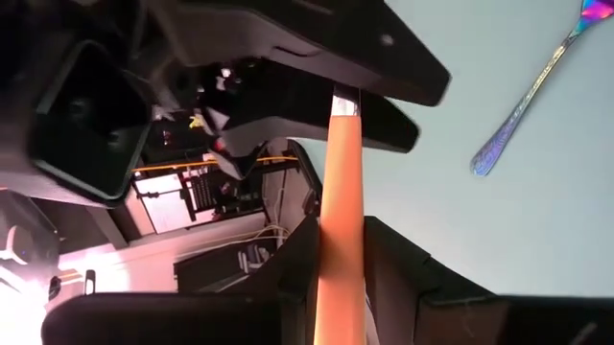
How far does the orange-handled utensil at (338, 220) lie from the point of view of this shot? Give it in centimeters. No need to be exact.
~9 cm
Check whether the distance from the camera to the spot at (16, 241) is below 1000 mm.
no
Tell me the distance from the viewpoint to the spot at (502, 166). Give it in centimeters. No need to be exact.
~24 cm
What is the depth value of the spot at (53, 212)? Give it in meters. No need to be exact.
~3.39 m
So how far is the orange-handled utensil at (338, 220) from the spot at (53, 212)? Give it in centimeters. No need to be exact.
~437 cm
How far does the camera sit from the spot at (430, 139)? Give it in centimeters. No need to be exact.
~31 cm
